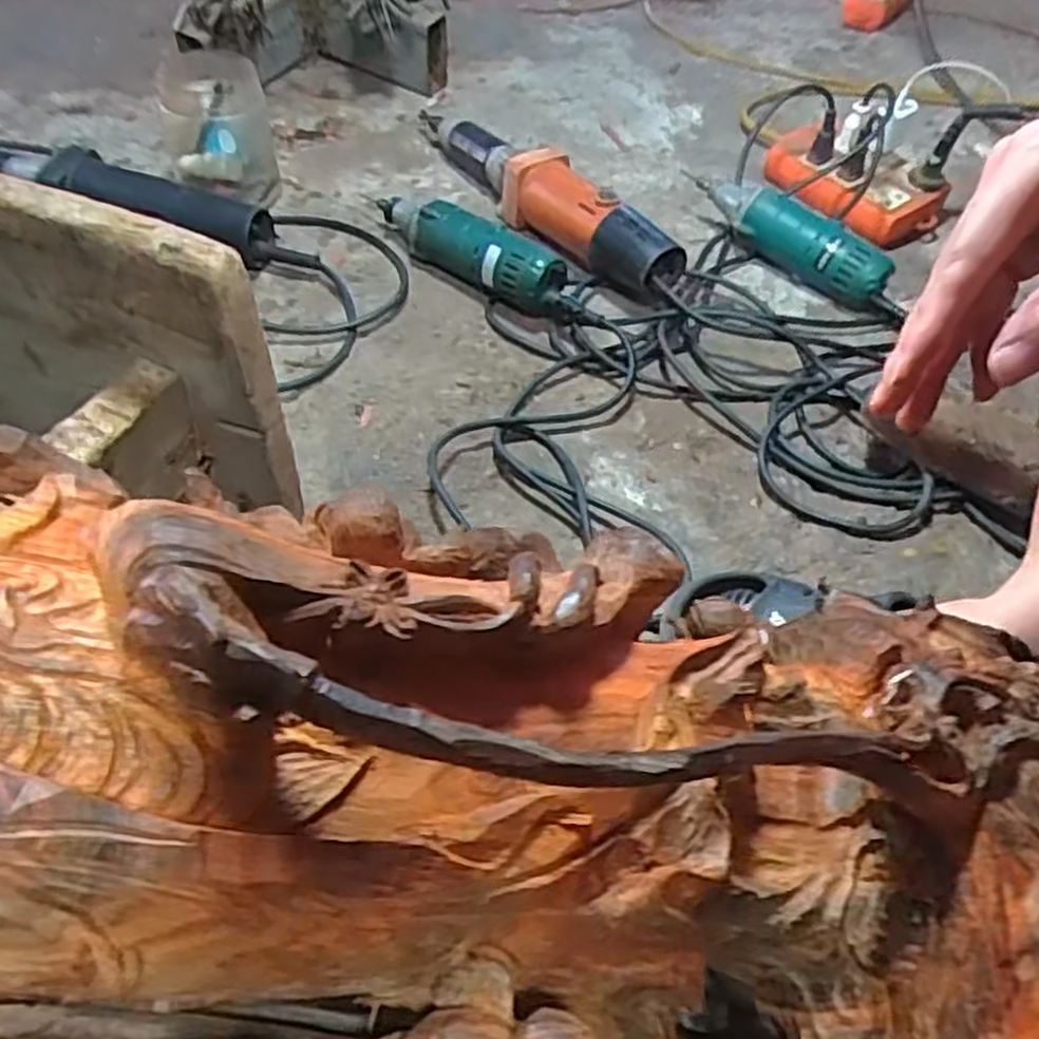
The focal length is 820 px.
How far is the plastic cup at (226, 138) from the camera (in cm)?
79.0
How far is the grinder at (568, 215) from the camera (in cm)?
81.6
